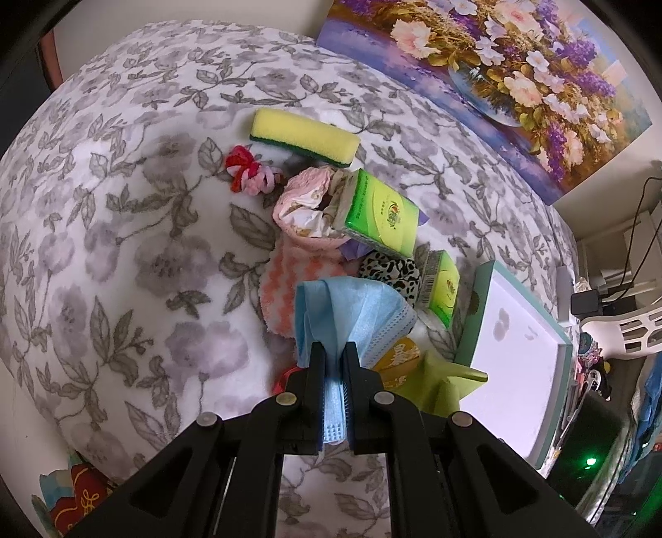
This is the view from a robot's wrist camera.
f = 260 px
Seen from the camera, the point at x=436, y=105 lies at a depth of 13.4 in.
Of the two, the point at x=322, y=228 and the point at x=316, y=110, the one nearest the camera is the point at x=322, y=228.
Looking through the camera, the point at x=329, y=162 is about 7.7 in away.
Comparing the point at x=451, y=234 and the point at x=128, y=188, the more distant object is the point at x=451, y=234.
The point at x=153, y=248 has a depth from the camera of 7.0 in.
The point at x=153, y=248 and the point at x=436, y=105 sit about 18.7 in from each other.
The point at x=316, y=110 lies at a distance from the point at x=322, y=228 of about 6.8 in.
